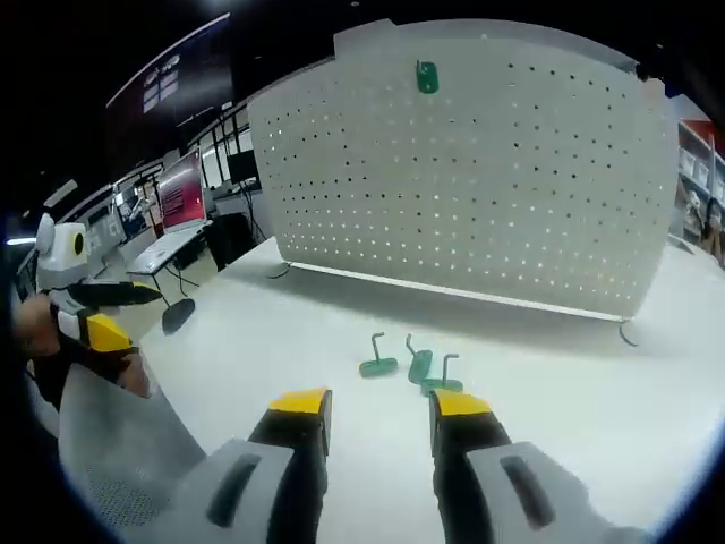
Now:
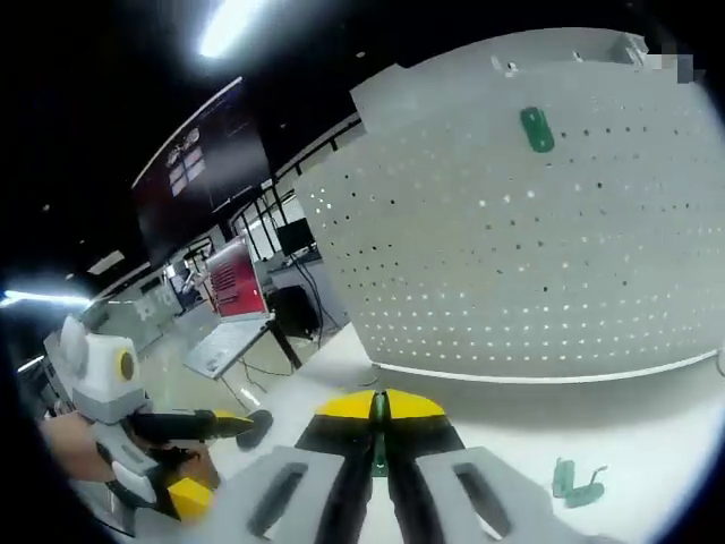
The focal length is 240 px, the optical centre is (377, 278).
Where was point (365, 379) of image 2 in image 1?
[274, 272]
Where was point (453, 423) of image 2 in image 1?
[339, 309]
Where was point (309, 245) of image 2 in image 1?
[255, 176]
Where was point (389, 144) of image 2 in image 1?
[321, 80]
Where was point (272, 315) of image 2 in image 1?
[209, 222]
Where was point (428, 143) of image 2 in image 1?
[348, 81]
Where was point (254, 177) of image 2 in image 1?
[218, 100]
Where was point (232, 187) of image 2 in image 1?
[197, 107]
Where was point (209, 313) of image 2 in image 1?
[151, 238]
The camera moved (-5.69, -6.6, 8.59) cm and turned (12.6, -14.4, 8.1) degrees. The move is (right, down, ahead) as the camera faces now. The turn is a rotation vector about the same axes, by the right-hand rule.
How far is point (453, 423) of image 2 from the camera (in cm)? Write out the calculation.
Same point in image 1: (339, 309)
Lens distortion: too large to triangulate
Estimated depth ≈ 27.2 cm
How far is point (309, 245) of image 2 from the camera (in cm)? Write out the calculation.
Same point in image 1: (255, 176)
Lens distortion: too large to triangulate
Estimated depth ≈ 291.3 cm
